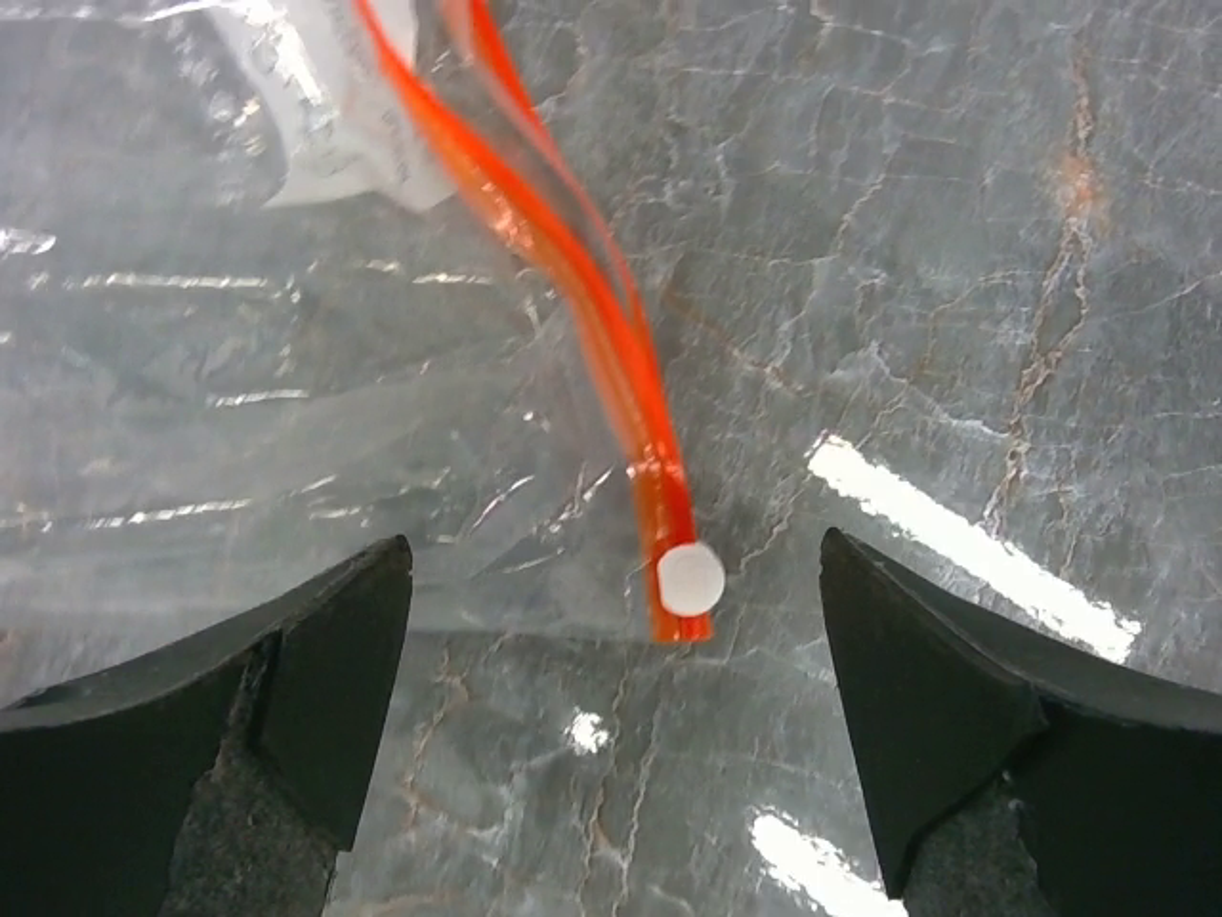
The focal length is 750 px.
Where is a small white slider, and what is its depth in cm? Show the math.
Position in the image: (688, 574)
Edge pixels: (691, 543), (691, 616)
Size in the image = 616 − 543 = 73 px
Actual size ≈ 1.6 cm
Depth = focal length × actual size / size in the image = 750 × 1.6 / 73 = 16.4 cm
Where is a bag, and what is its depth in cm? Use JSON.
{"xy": [249, 402], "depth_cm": 18.9}
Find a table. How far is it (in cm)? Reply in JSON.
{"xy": [993, 230], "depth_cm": 17.9}
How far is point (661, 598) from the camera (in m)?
0.168
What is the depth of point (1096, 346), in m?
0.178
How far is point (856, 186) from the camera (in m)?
0.181
